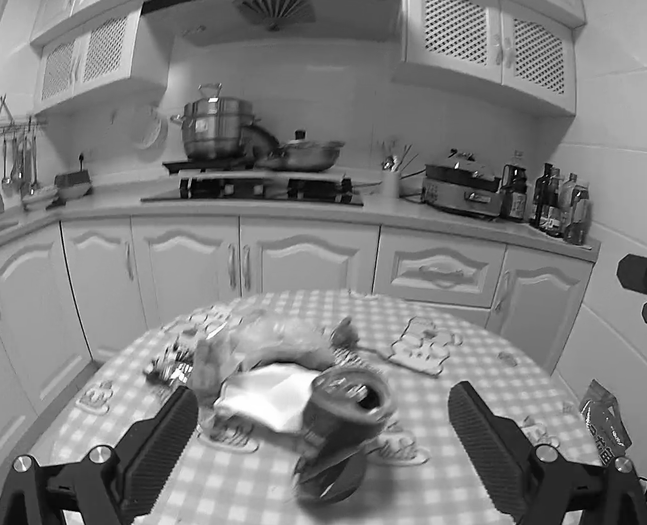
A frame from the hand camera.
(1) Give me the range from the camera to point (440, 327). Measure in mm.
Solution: Approximately 439 millimeters.
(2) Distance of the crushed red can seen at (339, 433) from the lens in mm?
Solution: Approximately 151 millimeters.
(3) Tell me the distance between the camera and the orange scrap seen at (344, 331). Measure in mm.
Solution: Approximately 358 millimeters.
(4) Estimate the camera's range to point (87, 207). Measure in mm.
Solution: Approximately 957 millimeters.
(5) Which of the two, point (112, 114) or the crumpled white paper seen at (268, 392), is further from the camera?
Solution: Point (112, 114).
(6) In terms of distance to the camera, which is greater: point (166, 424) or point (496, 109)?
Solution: Point (496, 109).
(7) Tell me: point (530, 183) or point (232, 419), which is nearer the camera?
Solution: Point (232, 419).
